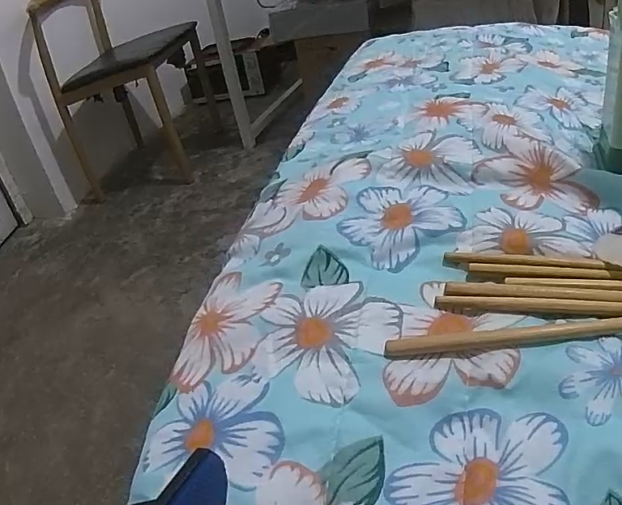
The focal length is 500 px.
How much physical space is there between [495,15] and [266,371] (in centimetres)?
155.9

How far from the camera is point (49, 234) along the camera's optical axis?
1483 mm

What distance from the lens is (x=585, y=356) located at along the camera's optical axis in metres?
0.174

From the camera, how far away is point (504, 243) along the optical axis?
9.26 inches

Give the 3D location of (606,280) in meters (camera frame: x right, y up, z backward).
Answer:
(0.137, -0.010, -0.203)

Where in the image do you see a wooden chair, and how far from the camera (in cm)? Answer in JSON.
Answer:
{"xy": [117, 69], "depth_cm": 126.3}

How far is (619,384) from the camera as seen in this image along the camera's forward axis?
159 millimetres

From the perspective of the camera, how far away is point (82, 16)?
1.433 m

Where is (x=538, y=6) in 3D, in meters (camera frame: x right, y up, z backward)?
(0.708, 0.862, -1.412)

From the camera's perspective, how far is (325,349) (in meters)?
0.213

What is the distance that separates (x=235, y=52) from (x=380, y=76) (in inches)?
60.81

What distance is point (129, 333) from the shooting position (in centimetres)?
101.2

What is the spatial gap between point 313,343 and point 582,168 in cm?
18.9

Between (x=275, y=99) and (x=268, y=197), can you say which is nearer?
(x=268, y=197)

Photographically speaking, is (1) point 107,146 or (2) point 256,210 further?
(1) point 107,146

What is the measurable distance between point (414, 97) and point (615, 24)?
17.8 cm

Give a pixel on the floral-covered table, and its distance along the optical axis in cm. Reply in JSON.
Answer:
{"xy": [424, 449], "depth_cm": 16.8}

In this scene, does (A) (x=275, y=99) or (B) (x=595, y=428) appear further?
(A) (x=275, y=99)

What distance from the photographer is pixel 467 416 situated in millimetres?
174
